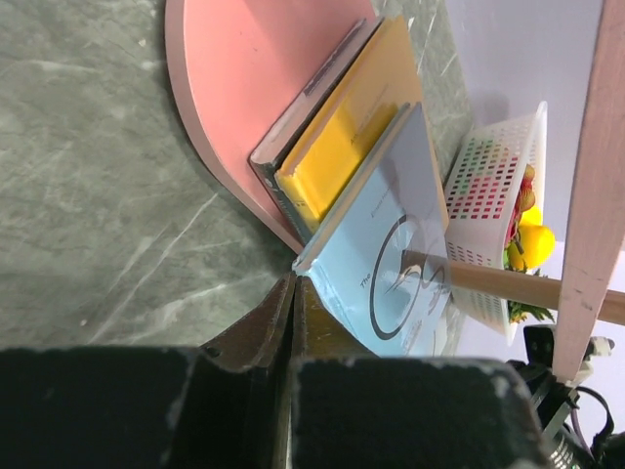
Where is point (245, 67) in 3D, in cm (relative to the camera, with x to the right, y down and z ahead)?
(-3.4, -8.8, 19.7)

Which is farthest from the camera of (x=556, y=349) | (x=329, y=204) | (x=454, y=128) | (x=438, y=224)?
(x=454, y=128)

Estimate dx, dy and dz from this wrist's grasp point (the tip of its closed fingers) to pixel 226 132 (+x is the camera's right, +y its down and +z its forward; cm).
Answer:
(-3.7, -7.1, 4.5)

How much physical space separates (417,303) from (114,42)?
0.267 meters

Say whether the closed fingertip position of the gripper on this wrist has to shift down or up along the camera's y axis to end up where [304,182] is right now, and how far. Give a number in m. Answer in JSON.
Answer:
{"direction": "up", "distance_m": 0.045}

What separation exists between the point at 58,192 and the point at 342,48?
188 mm

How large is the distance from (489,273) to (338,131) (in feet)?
0.892

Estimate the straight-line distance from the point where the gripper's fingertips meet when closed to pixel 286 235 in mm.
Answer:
109

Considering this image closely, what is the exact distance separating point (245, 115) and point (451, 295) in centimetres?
58.7

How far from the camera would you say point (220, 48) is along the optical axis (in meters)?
0.184

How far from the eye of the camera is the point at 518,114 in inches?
23.37

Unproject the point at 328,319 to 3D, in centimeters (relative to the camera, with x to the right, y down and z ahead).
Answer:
(0.4, 2.1, 9.7)

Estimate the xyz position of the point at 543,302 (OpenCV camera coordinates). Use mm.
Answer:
(225, 63, 366)

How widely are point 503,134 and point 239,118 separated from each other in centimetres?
47.2

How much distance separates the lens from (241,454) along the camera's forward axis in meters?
0.057

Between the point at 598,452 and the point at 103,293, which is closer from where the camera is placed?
the point at 103,293

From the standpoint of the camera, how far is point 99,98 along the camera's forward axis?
17.0 centimetres

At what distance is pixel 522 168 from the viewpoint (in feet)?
1.578

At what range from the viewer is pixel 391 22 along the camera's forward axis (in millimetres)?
245

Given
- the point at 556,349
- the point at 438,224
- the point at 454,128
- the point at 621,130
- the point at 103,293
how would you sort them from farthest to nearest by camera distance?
1. the point at 454,128
2. the point at 438,224
3. the point at 556,349
4. the point at 103,293
5. the point at 621,130

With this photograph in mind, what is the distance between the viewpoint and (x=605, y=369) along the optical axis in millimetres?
693

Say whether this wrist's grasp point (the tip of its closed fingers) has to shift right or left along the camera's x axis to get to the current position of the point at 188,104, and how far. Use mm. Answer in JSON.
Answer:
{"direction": "left", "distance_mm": 52}

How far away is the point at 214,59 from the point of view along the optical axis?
182 millimetres

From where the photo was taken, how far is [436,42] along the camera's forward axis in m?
0.453

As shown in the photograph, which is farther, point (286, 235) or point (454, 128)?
point (454, 128)

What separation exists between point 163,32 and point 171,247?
0.362ft

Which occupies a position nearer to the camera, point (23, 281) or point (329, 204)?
point (23, 281)
